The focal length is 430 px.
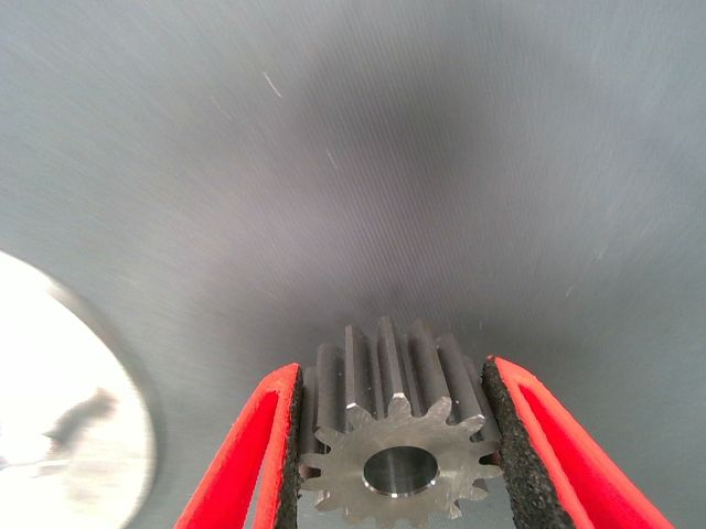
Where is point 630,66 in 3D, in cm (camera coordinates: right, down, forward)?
(7.2, -5.4, 11.0)

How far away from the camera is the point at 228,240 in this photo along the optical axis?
0.121 meters

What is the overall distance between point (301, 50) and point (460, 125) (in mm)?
45

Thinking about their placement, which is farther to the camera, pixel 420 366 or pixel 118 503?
pixel 118 503

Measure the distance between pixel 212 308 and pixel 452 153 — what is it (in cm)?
8.3

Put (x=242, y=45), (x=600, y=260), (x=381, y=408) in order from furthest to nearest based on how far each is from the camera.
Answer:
(x=600, y=260) > (x=242, y=45) > (x=381, y=408)

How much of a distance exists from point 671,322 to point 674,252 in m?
0.026

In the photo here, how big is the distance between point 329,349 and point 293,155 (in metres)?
0.053

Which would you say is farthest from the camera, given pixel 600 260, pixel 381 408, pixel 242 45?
pixel 600 260

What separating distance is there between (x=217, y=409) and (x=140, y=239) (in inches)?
2.47

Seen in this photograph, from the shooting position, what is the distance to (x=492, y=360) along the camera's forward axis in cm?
8.7

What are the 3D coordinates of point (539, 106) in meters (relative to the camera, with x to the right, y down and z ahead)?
(0.049, -0.044, 0.112)

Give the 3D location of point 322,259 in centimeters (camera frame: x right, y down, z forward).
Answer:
(-1.0, -0.4, 12.5)

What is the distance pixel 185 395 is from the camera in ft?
0.461

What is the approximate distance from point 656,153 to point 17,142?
0.171 metres

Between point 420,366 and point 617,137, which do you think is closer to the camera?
point 420,366

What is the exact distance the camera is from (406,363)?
0.086 m

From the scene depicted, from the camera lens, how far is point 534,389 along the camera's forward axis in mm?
79

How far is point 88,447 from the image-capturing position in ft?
0.457

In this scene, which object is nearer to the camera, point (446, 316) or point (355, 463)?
point (355, 463)

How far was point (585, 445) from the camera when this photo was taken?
6.8cm

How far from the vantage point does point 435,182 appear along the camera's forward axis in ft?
0.386

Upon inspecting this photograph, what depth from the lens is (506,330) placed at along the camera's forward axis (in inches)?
5.47
